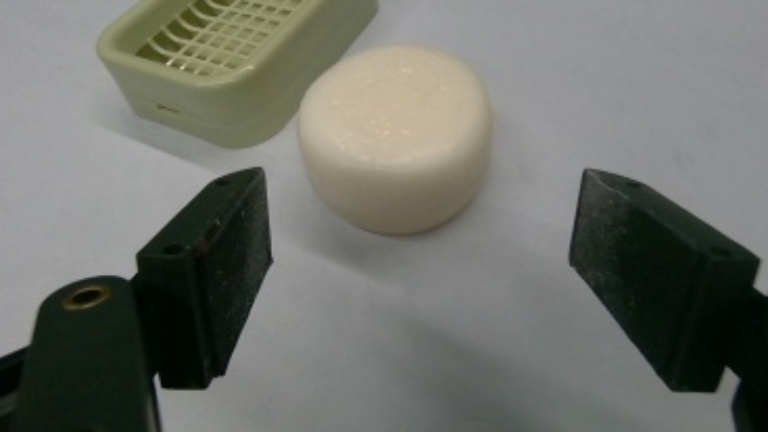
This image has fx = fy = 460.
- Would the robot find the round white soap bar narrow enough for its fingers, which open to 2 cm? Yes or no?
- No.
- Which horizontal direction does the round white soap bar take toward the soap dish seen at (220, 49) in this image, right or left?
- Left.
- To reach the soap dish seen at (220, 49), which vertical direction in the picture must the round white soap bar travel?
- Up.
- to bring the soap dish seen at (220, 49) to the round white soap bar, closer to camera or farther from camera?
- Closer.
